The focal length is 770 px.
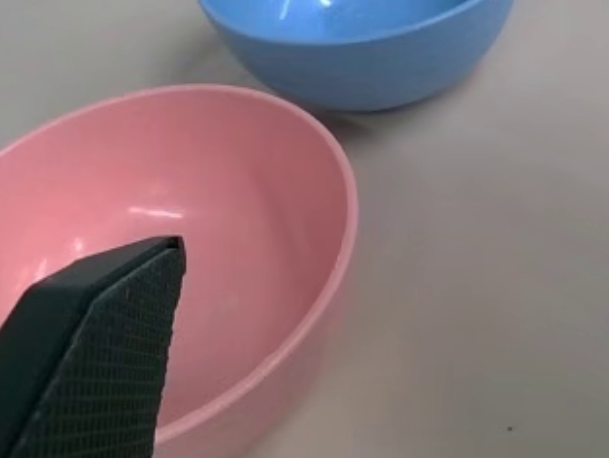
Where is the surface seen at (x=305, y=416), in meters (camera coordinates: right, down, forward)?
(0.001, 0.054, 0.224)

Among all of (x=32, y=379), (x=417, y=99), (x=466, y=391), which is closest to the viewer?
(x=32, y=379)

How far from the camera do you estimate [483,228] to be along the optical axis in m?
0.256

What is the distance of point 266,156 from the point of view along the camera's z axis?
0.850ft

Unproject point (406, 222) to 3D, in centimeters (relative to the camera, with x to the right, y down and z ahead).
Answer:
(3.6, -0.2, 26.5)

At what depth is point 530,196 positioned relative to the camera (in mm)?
261

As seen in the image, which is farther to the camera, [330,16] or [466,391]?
[330,16]

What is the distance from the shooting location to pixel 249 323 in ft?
0.804

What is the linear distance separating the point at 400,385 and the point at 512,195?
0.083 metres

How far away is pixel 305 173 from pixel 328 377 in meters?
0.064

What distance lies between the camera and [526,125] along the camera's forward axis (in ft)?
0.936

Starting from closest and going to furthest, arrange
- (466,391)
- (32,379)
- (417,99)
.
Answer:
(32,379)
(466,391)
(417,99)

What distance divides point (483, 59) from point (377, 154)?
0.231 feet

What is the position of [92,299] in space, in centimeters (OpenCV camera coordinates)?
(-2.1, 0.7, 7.7)

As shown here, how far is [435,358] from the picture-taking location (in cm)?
22.7

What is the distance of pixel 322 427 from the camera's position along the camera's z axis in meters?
0.221

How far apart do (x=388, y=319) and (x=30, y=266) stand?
12.2 cm

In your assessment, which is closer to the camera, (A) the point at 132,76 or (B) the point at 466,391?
(B) the point at 466,391

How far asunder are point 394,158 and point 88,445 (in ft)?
0.744

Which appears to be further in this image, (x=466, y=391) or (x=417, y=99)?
(x=417, y=99)

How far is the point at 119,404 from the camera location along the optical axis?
80 millimetres

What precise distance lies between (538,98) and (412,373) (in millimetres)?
132

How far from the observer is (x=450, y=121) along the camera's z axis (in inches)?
11.67
